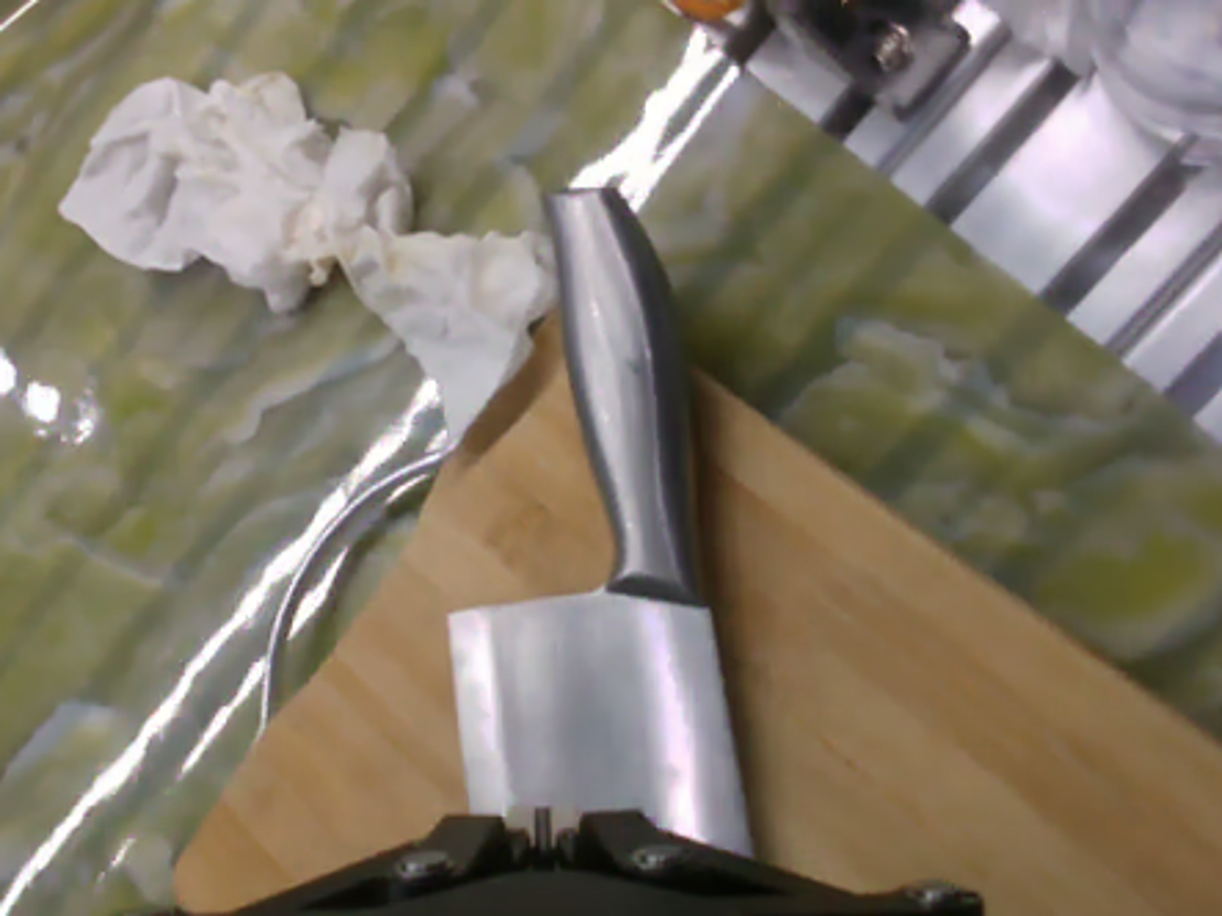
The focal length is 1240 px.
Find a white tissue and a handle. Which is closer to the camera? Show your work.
White tissue: at (222, 180), depth ~ 42.5 cm
Handle: at (622, 340), depth ~ 33.5 cm
Depths: 33.5 < 42.5
Closer to the camera: handle
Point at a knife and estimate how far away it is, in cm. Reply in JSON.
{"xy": [586, 671], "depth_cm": 34.1}
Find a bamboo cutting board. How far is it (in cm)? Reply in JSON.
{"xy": [958, 757], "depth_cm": 30.8}
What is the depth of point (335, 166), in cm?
40.6
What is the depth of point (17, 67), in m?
0.49
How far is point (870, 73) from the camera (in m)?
0.35
